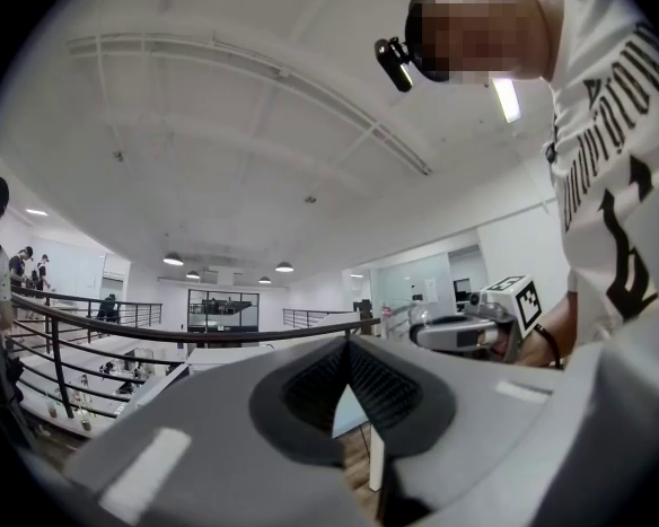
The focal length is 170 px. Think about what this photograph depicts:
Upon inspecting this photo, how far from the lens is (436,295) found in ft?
13.561

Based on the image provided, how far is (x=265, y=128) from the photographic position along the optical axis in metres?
1.961

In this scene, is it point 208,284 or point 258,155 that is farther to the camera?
point 208,284

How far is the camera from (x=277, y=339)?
4.492 feet

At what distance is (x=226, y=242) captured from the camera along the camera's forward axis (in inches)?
213.32

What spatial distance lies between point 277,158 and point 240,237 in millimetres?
3576

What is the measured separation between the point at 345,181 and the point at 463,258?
245.67 inches

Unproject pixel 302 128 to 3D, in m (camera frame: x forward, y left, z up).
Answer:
(2.021, 0.399, 1.936)

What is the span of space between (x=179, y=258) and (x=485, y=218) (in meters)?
6.274

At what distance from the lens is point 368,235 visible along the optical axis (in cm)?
378.6

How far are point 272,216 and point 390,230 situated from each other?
2.988 meters

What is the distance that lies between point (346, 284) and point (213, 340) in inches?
162.89

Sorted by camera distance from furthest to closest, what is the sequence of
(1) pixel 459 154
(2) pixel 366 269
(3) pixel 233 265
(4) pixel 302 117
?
(3) pixel 233 265 → (2) pixel 366 269 → (1) pixel 459 154 → (4) pixel 302 117

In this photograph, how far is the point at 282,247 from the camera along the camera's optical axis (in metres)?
6.294

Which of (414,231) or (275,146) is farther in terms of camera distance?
(414,231)

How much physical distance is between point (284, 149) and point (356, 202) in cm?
206.9

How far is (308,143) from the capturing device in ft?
7.588

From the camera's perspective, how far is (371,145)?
2252mm

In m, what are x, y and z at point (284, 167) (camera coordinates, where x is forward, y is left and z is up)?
(2.793, 0.826, 1.741)

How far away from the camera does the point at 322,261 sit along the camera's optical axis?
16.930ft

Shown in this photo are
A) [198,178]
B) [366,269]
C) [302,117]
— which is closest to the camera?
[302,117]

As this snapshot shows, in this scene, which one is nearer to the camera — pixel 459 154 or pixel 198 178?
pixel 459 154

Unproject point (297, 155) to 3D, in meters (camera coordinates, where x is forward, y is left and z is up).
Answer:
(2.500, 0.548, 1.793)
